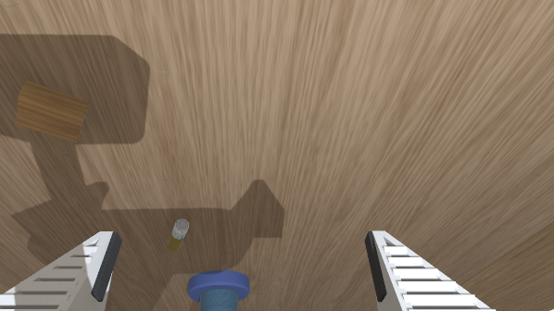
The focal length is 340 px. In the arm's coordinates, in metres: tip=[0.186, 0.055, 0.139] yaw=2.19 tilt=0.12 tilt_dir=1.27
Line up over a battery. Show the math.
Battery: pixel (178, 234)
Going straight down, the gripper lands at: (236, 44)
Gap right in the image ~ -0.077 m
Gap up in the image ~ -0.199 m
Image right, in the arm's axes = (cos(yaw), sin(yaw)) = (cos(2.19), sin(2.19)) = (-0.580, 0.814)
Image up, in the arm's axes = (-sin(yaw), cos(yaw)) = (-0.814, -0.580)
Move = gap right * image right + gap up * image up = -0.077 * (-0.580, 0.814) + (-0.199) * (-0.814, -0.580) = (0.207, 0.053) m
New position = tip + move = (0.186, 0.055) + (0.207, 0.053) = (0.393, 0.108) m
Distance to move = sqrt(0.207**2 + 0.053**2) = 0.214 m
Lined up before moving (within 0.02 m)? 0.214 >= 0.02, so no
